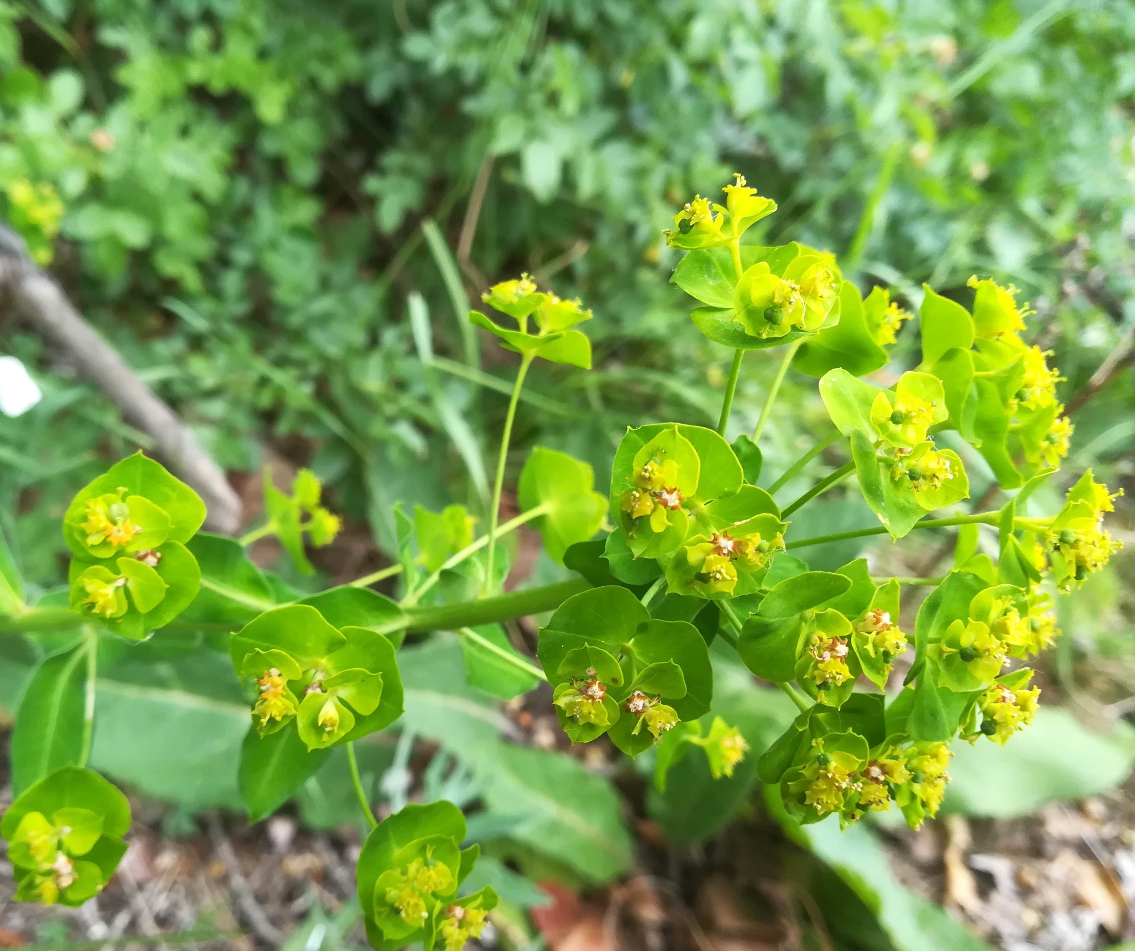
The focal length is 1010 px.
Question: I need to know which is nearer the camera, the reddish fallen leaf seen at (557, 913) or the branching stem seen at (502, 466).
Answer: branching stem

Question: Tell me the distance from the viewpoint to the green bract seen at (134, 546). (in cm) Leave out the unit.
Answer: 14.1

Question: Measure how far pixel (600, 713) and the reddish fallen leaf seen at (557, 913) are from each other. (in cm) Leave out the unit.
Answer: 18.8

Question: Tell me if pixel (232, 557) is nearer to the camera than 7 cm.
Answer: No

